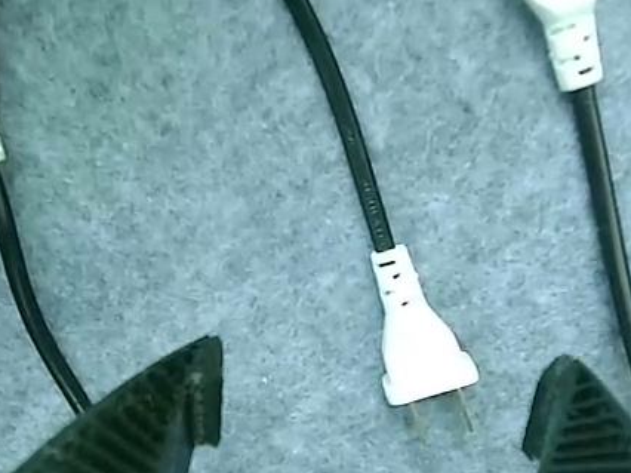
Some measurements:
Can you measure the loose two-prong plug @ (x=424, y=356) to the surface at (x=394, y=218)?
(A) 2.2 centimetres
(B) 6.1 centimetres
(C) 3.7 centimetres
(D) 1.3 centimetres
(C) 3.7 centimetres
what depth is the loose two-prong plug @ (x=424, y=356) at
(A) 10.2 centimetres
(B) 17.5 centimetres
(B) 17.5 centimetres
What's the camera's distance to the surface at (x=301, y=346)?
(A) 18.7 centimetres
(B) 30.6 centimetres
(A) 18.7 centimetres
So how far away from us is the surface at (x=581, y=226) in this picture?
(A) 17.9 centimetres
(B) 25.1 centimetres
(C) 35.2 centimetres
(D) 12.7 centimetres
(A) 17.9 centimetres
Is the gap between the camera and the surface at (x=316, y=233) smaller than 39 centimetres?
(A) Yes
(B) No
(A) Yes
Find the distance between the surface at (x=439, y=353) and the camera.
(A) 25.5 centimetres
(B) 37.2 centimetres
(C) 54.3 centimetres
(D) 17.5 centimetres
(D) 17.5 centimetres
